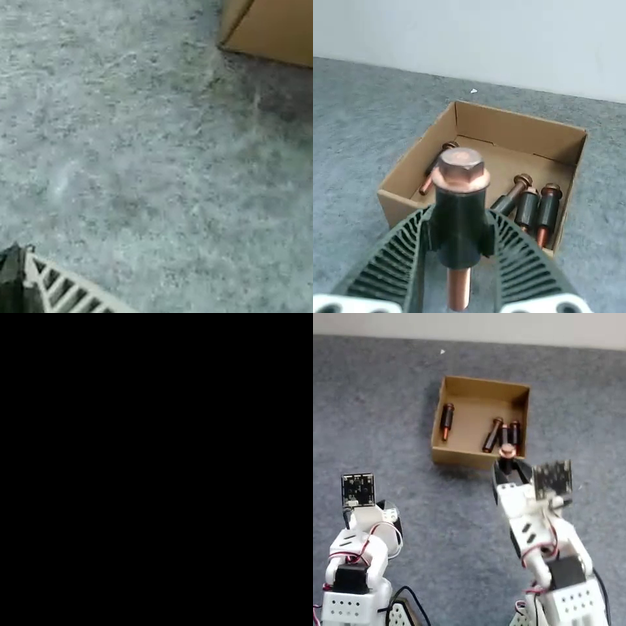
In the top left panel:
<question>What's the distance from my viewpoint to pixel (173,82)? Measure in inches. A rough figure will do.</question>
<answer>Approximately 8 inches.</answer>
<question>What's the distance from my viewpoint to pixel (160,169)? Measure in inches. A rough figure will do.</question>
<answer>Approximately 7 inches.</answer>
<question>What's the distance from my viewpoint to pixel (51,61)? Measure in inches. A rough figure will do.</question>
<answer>Approximately 8 inches.</answer>
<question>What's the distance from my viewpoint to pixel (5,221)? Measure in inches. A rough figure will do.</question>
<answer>Approximately 7 inches.</answer>
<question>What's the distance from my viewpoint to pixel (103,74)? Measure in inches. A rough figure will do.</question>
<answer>Approximately 8 inches.</answer>
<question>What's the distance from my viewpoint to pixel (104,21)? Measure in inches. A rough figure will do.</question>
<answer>Approximately 8 inches.</answer>
